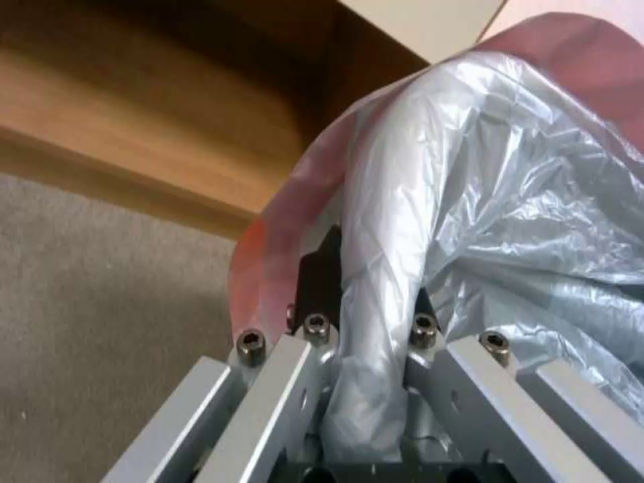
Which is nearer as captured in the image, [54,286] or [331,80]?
[54,286]

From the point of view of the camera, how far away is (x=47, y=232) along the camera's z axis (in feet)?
1.05

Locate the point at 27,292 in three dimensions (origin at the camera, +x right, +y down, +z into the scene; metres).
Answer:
(-0.264, 0.035, 0.293)

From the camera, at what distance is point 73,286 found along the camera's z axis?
0.31 m

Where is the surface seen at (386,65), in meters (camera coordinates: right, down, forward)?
(0.078, -0.155, 0.383)

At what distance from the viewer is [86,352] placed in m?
0.30

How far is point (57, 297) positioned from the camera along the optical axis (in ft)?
0.99

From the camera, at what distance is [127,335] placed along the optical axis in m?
0.32

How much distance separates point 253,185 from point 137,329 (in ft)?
0.54

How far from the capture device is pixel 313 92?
0.53 meters

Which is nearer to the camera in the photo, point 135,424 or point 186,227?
point 135,424

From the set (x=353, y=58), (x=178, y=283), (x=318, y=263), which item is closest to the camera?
(x=318, y=263)

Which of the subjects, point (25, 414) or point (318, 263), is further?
point (25, 414)

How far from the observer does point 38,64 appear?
309 millimetres

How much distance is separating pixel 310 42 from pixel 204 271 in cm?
34.6

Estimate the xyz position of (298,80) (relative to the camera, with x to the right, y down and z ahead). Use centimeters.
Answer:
(-3.5, -19.1, 51.7)

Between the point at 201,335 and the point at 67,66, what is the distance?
0.797 ft

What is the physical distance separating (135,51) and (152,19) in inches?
2.38

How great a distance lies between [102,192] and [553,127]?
0.39 meters

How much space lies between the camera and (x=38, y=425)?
0.26 metres

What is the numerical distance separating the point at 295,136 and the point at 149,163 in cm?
19.4

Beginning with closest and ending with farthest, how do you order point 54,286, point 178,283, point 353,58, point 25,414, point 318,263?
point 318,263
point 25,414
point 54,286
point 178,283
point 353,58

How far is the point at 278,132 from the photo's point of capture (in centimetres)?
44.0
